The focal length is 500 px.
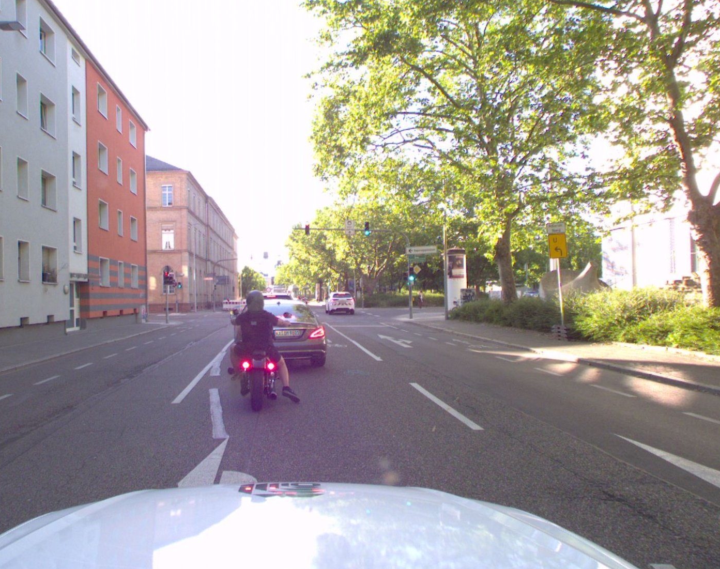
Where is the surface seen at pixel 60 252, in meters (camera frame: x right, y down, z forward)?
(-11.58, -1.21, 17.62)

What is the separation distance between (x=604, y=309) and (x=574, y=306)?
4.99 feet

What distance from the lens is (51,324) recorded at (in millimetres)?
17161

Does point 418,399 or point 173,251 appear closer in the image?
point 418,399

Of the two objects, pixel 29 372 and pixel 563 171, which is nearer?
pixel 29 372

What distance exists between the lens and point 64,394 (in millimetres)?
7509

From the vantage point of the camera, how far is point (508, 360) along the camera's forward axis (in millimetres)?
12132

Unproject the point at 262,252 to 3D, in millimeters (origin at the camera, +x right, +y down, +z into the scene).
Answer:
(-10343, -3285, 50927)

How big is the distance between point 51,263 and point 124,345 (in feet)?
16.6

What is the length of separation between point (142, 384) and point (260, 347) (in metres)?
3.14

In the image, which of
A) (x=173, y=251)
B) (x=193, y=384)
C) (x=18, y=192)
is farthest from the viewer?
(x=173, y=251)

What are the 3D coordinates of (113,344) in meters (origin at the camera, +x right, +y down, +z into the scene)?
(-8.56, 2.05, 16.11)

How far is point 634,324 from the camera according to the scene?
14.0m

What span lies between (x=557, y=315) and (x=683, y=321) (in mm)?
4362

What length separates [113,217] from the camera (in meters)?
24.0

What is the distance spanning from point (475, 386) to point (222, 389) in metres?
4.15

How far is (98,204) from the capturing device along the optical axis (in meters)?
22.0

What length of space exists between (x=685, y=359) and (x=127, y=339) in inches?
674

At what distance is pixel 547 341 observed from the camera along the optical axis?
15976 millimetres

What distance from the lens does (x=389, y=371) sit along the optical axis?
9.99 metres

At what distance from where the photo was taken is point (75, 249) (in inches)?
779

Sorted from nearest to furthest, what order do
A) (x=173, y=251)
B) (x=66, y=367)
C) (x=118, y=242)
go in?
(x=66, y=367) → (x=118, y=242) → (x=173, y=251)

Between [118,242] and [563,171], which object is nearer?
[563,171]
